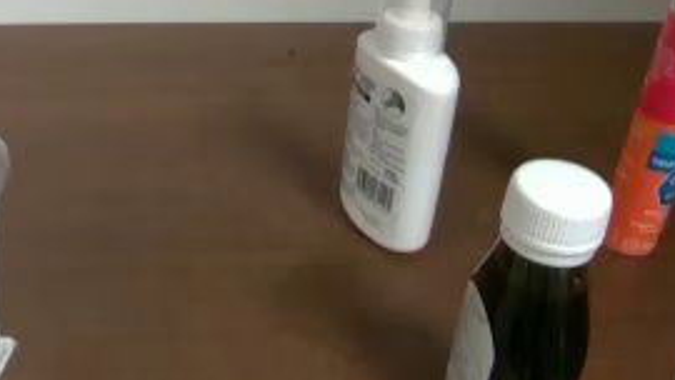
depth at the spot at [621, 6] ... 68.6 cm
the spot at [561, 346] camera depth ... 27.0 cm
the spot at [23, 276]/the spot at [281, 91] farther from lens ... the spot at [281, 91]
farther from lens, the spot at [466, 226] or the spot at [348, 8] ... the spot at [348, 8]
